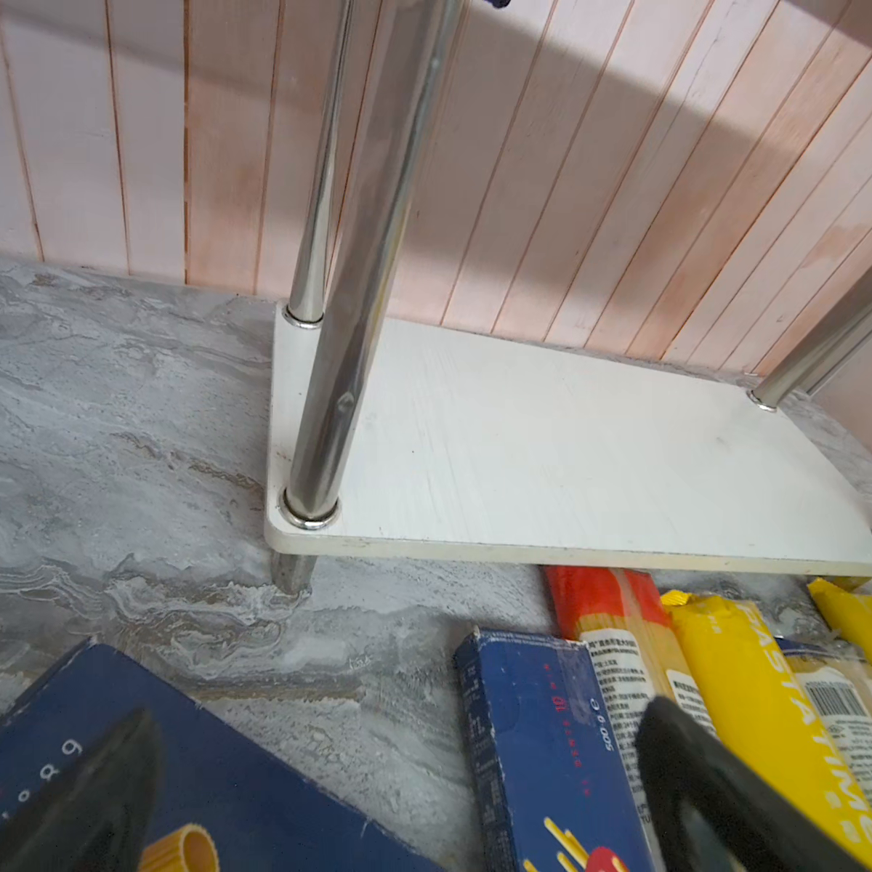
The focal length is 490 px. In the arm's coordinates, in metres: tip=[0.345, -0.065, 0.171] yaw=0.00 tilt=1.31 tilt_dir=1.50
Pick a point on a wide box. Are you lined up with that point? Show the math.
Wide box: pixel (235, 785)
Going straight down, the gripper lands at: (317, 846)
Error right in the image ≈ -0.028 m
Error up in the image ≈ 0.013 m
Image right, in the arm's axes = (cos(yaw), sin(yaw)) = (cos(0.00), sin(0.00)) = (1.000, 0.000)
Image up, in the arm's axes = (-sin(yaw), cos(yaw)) = (0.000, 1.000)
Move = error right × image right + error up × image up = -0.028 × (1.000, 0.000) + 0.013 × (0.000, 1.000) = (-0.028, 0.013) m
Target = tip + move = (0.345, -0.065) + (-0.028, 0.013) = (0.317, -0.052) m
Length of the move = √((-0.028)² + 0.013²) = 0.031 m
Lined up (within 0.02 m)? 0.031 ≥ 0.02, so no
